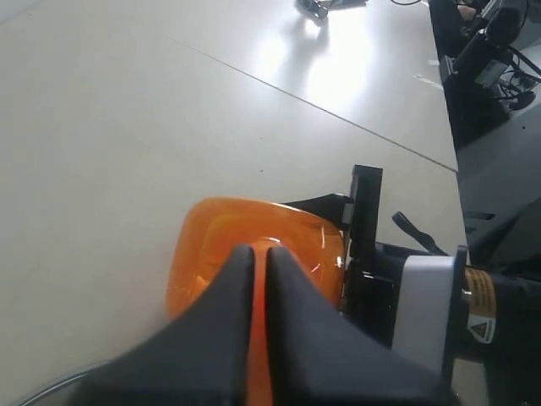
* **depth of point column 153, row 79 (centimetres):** 59.6
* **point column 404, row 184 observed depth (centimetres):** 61.9
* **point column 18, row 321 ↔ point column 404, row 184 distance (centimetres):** 50.3
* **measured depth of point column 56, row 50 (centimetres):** 57.1
